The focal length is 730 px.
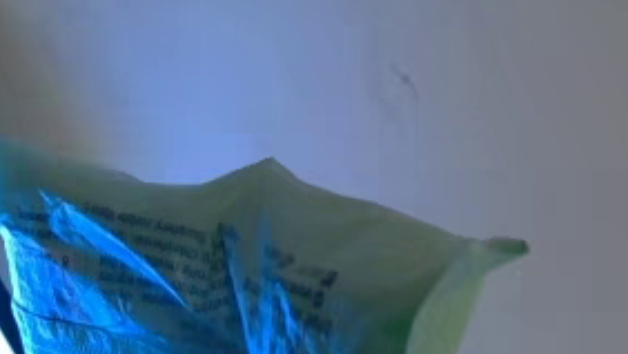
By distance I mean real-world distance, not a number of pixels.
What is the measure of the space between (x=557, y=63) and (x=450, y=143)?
0.037 metres

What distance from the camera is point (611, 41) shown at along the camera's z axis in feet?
0.629

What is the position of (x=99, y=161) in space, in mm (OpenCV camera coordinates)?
(-64, -5, 219)

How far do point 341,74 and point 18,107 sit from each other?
3.83 inches

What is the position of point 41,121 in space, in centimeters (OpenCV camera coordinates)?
(-8.1, -1.7, 21.8)

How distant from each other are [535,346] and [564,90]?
8.3 centimetres

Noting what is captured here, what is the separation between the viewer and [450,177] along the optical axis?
0.210 metres

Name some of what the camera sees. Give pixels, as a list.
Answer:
- small crinkly green packet (232, 323)

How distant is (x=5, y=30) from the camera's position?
20.9cm

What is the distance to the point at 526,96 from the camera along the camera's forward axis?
0.200 m

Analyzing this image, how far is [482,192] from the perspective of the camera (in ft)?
0.693

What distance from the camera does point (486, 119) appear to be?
20.3cm

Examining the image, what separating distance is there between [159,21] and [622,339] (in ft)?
0.558

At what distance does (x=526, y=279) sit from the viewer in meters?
0.220

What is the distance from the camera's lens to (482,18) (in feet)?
0.634
